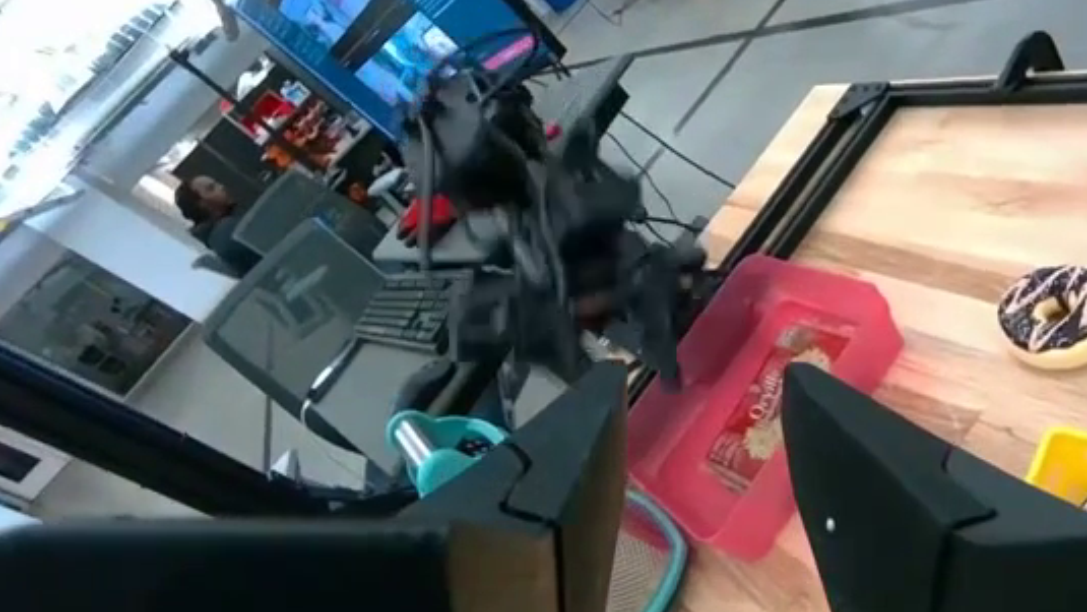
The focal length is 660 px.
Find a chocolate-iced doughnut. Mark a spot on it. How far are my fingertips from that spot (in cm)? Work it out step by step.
Where the fingertips would meet: pixel (708, 389), depth ~ 10.9 cm
Chocolate-iced doughnut: pixel (1061, 312), depth ~ 48.0 cm
Forward = object depth - fingertip depth = 48.0 - 10.9 = 37.1 cm
Right of the fingertips ~ 29.5 cm
Down from the fingertips ~ 0.7 cm
Total distance = sqrt(forward**2 + right**2 + down**2) = sqrt(37.1**2 + 29.5**2 + 0.7**2) = 47.4 cm
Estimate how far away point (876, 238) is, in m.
0.686
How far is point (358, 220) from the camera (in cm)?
279.2
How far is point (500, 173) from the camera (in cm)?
44.5
